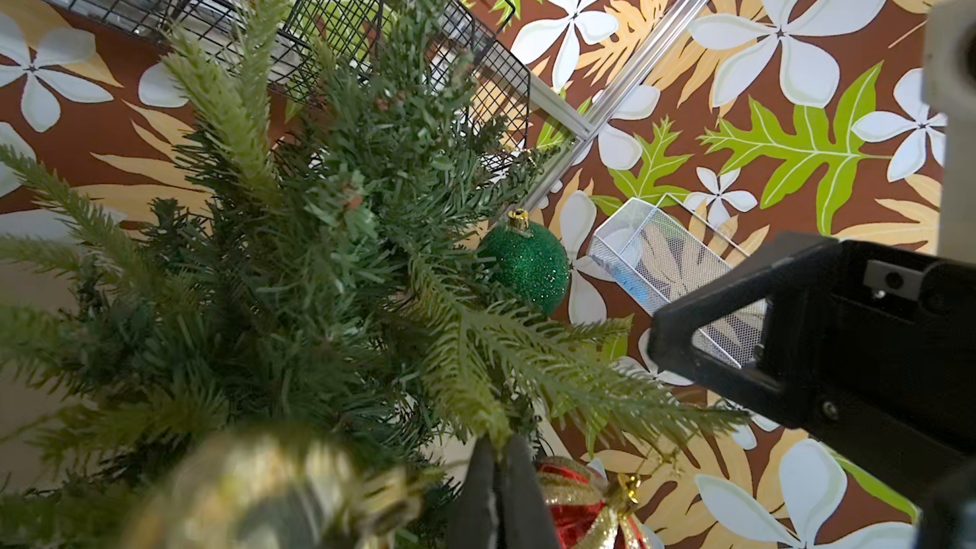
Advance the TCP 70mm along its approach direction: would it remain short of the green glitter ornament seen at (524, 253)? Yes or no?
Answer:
Yes
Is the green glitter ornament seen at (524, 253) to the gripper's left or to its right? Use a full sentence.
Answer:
The green glitter ornament seen at (524, 253) is positioned to the gripper's right.
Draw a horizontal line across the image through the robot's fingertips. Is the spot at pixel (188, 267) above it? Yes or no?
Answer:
Yes.
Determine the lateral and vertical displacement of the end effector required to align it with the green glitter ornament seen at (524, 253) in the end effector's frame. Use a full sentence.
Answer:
In the gripper's own frame, pointing the fingers straight at the green glitter ornament seen at (524, 253) calls for a shift of 14mm right and 39mm down.
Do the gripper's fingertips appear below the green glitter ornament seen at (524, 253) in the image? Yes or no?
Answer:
Yes.
